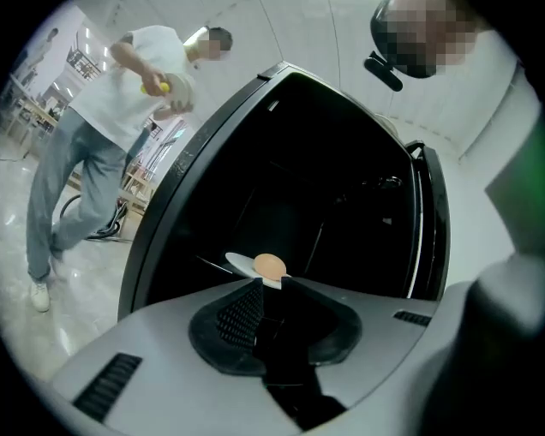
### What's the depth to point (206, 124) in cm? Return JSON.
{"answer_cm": 10.2}

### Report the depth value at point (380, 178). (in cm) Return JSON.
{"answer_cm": 22.4}

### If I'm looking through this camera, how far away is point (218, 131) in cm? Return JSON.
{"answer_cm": 10.4}

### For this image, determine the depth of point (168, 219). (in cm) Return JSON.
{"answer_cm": 8.8}

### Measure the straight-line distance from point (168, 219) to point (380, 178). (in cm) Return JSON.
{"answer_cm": 35.3}

